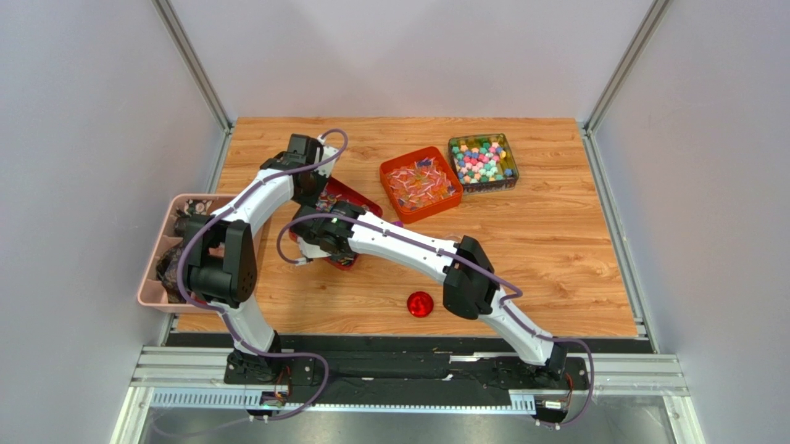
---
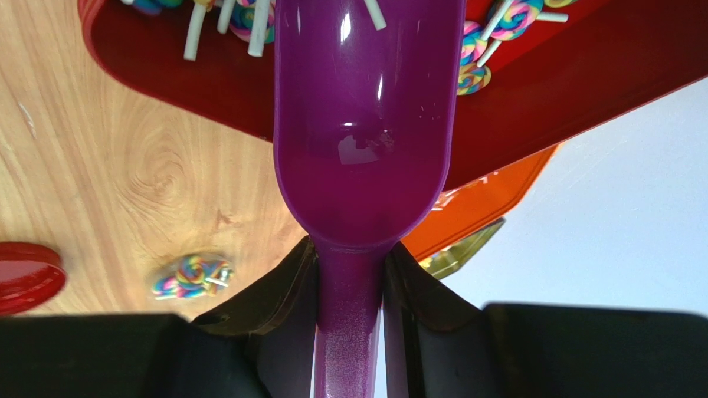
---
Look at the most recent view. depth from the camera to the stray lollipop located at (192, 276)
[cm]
29.7 centimetres
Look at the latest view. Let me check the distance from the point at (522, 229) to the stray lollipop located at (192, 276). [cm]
54.8 centimetres
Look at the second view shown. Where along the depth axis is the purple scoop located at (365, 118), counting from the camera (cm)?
11.0 centimetres
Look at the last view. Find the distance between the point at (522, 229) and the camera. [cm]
65.4 centimetres
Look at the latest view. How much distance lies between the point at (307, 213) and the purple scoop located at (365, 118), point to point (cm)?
3.2 centimetres
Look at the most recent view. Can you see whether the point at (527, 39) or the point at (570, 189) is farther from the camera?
The point at (570, 189)
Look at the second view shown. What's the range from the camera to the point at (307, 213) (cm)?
10.8 centimetres
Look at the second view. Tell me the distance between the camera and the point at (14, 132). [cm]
15.7 centimetres
